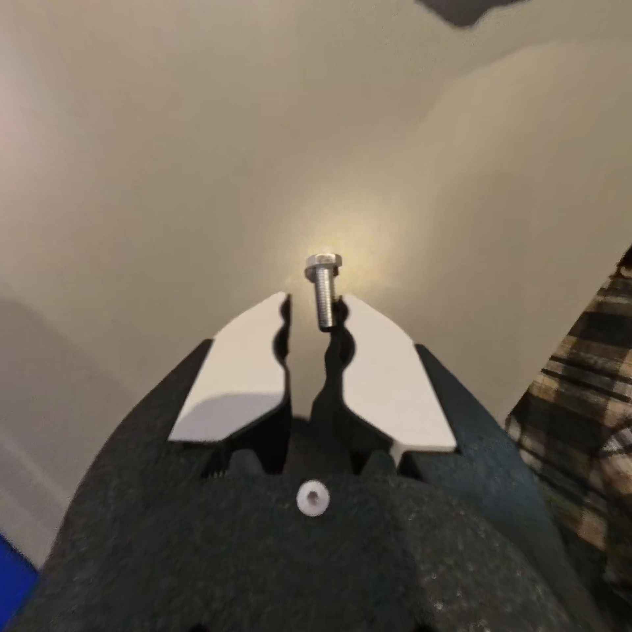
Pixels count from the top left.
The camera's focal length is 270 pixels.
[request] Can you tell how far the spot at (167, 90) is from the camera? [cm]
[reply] Approx. 16.0 centimetres.
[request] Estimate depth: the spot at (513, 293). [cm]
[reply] Approx. 14.8 centimetres.
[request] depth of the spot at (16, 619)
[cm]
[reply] Approx. 3.9 centimetres.
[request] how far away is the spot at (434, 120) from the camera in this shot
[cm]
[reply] Approx. 15.9 centimetres.
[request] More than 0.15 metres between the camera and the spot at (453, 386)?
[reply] No.
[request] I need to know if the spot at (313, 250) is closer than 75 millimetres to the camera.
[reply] No.
